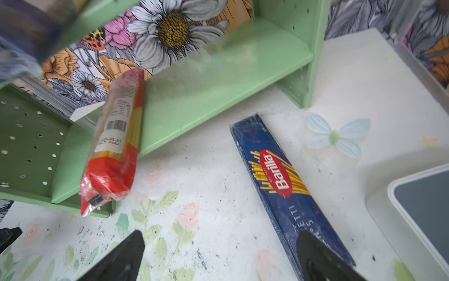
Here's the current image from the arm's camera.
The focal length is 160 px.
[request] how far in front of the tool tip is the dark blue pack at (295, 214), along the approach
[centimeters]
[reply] The dark blue pack at (295, 214) is 9.4 cm ahead.
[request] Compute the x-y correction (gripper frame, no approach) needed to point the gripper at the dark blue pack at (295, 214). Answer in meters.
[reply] To line the gripper up with the dark blue pack at (295, 214) in its own frame, it should move 0.107 m right and 0.086 m down.
